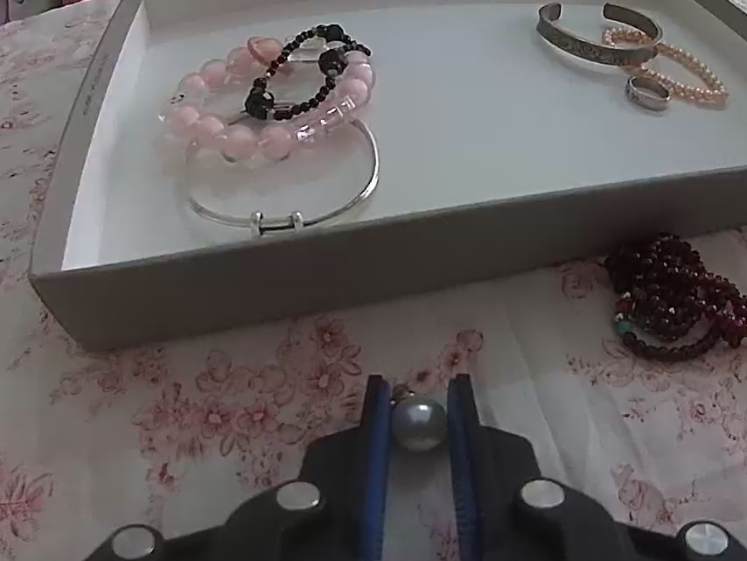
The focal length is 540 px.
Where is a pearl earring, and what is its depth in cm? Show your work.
Position in the image: (419, 424)
Opposite edges: (414, 452), (421, 396)
Apparent size = √((421 − 414)² + (452 − 396)²) = 56 px
Real size ≈ 1.3 cm
Distance = focal length × real size / apparent size = 540 × 1.3 / 56 = 12.5 cm
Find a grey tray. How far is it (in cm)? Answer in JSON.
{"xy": [282, 296], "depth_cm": 13.0}
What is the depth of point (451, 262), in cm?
13.8
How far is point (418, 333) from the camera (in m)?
0.141
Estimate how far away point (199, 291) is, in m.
0.120
